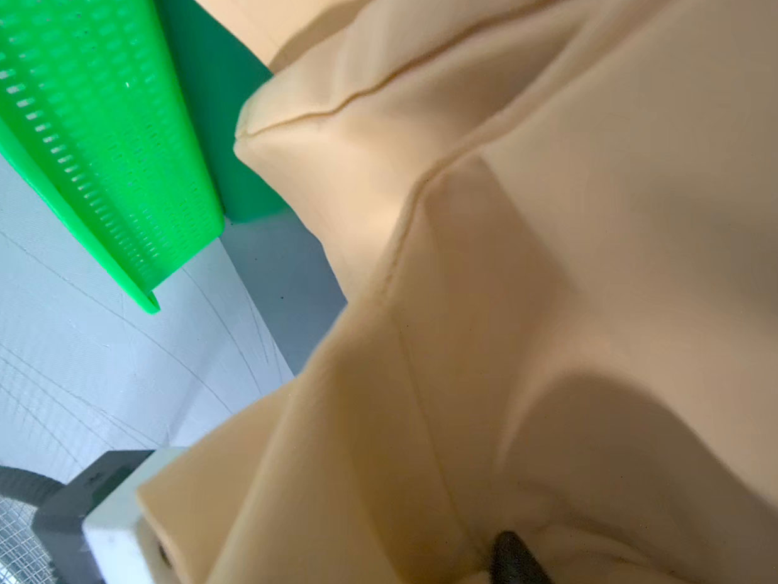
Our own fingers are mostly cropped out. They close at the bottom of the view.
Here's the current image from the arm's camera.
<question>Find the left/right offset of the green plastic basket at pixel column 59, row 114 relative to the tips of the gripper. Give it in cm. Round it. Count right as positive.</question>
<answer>-16</answer>
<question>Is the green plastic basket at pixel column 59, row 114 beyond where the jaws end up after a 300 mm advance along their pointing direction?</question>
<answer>No</answer>
